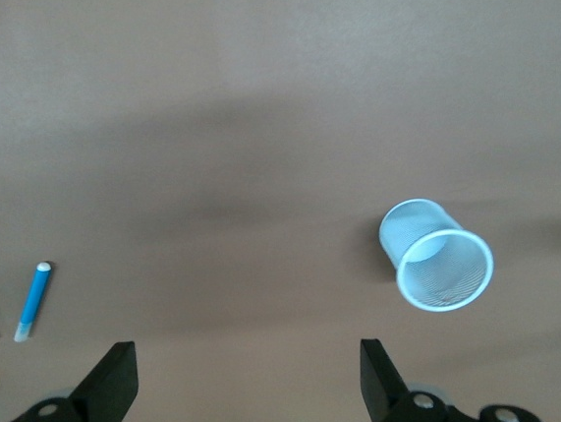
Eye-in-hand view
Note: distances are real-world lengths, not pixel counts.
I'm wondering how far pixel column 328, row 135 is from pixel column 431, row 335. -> Approximately 0.300 m
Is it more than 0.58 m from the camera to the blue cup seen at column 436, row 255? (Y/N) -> N
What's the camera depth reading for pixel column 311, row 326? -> Approximately 0.504 m
